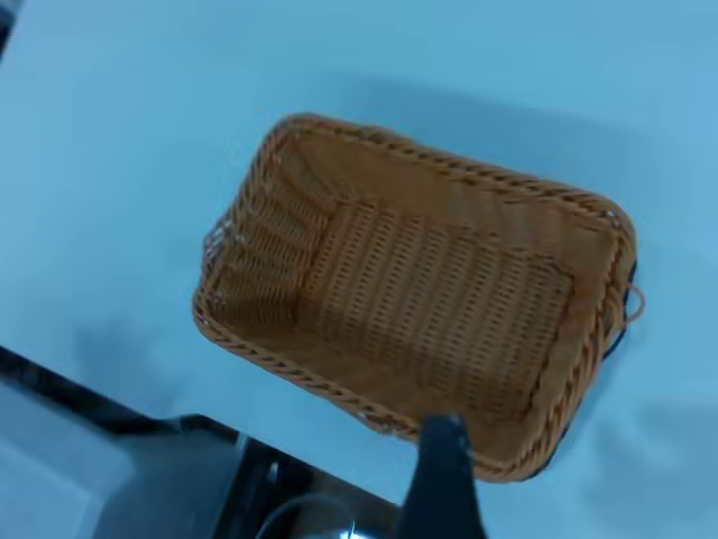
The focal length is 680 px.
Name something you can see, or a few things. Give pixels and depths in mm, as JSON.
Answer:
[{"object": "brown basket", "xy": [426, 291], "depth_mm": 608}]

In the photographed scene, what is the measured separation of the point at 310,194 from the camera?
62.3cm

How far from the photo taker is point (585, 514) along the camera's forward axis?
1.784 ft

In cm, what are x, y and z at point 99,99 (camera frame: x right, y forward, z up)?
(-29.5, 80.1, 20.5)

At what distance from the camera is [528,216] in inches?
20.13

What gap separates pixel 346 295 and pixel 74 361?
13.09 inches

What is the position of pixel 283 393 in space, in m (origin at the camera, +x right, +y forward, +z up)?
(-0.067, 0.657, -0.114)

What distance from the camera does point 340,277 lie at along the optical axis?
64.1 centimetres

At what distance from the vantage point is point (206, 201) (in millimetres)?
723

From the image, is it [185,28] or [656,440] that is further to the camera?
[185,28]

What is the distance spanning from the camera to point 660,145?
1.827ft

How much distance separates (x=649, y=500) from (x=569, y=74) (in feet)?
1.162

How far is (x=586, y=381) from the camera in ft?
1.468

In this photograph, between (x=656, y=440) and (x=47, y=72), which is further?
(x=47, y=72)

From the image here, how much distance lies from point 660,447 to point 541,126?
0.920ft

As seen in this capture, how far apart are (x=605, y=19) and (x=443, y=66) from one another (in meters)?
0.142

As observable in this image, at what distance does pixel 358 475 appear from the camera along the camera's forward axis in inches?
3.98
